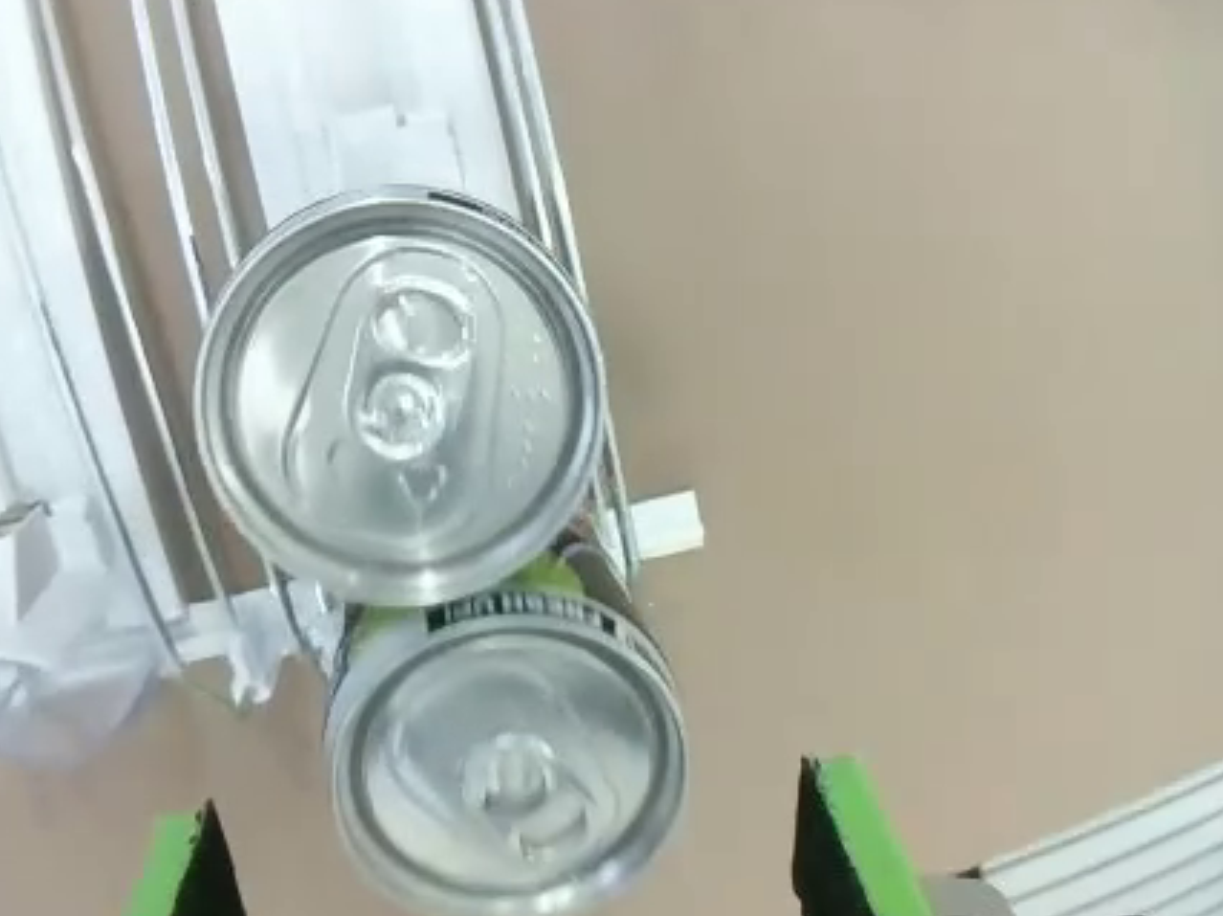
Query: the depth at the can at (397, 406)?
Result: 13.4 centimetres
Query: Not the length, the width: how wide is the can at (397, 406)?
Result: 5.4 centimetres
